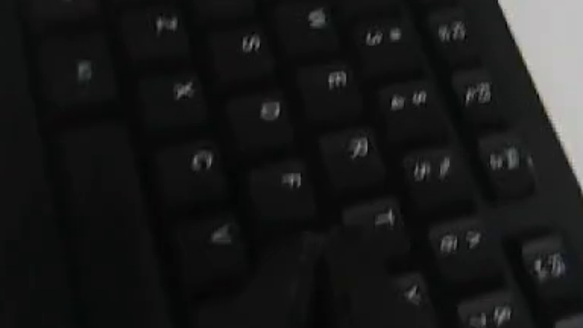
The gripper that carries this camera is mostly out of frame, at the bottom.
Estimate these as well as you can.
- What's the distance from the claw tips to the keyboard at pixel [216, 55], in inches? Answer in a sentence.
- Distance from the claw tips to the keyboard at pixel [216, 55] is estimated at 3.2 in.
